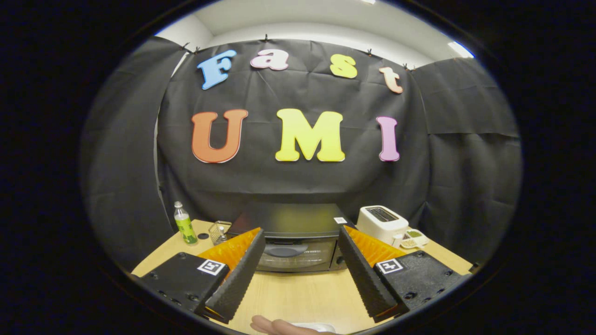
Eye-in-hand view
the spot at pixel (354, 118) depth value = 30.2 inches
camera range to the white toaster @ (382, 222) = 16.4 inches
the green-labelled bottle @ (184, 224)/the spot at pixel (244, 88) closer to camera = the green-labelled bottle @ (184, 224)
front-most of the spot at pixel (265, 211), the spot at pixel (328, 197) = the spot at pixel (265, 211)
distance from camera to the spot at pixel (309, 192) = 28.2 inches
depth reading for the spot at pixel (231, 139) = 26.3 inches
straight-line distance the green-labelled bottle @ (184, 224) to the white toaster @ (382, 222) = 26.4 inches
